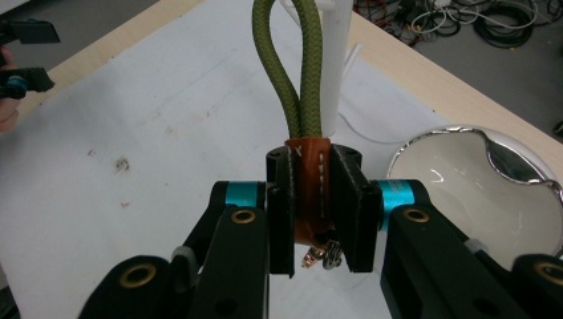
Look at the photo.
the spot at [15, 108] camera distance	13.9 inches
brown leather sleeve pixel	[310, 193]
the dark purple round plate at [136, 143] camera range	not visible
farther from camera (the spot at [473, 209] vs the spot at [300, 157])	the spot at [473, 209]
